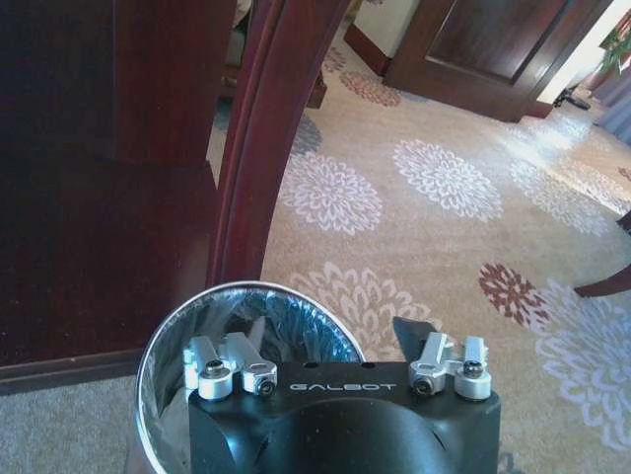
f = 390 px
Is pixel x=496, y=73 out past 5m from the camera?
No
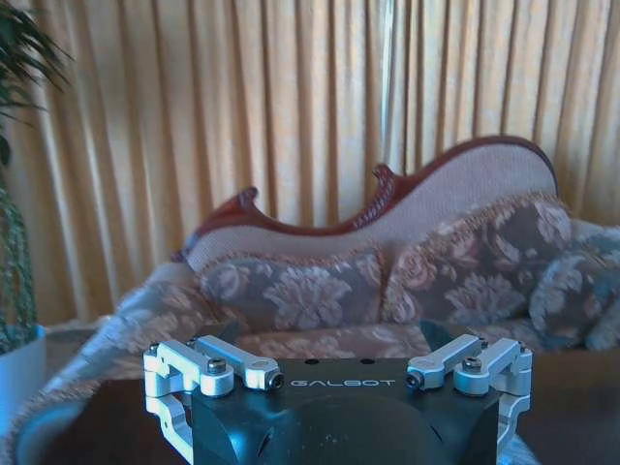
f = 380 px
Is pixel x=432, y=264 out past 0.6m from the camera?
Yes
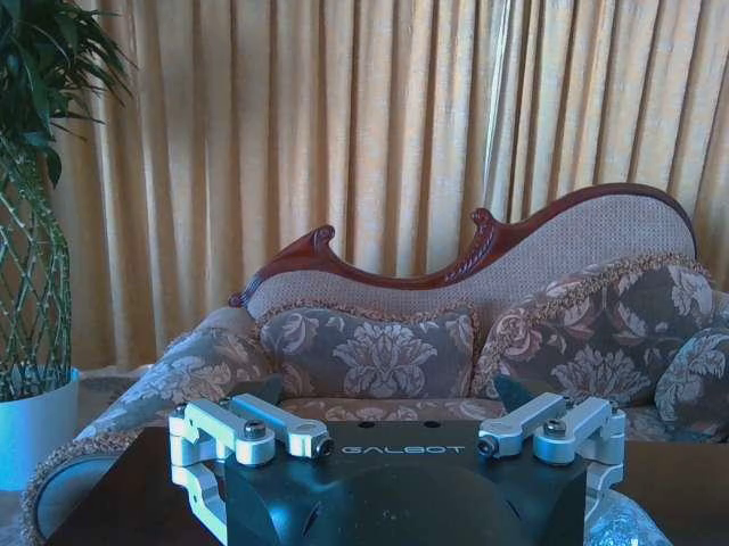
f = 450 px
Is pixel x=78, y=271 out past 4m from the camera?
No
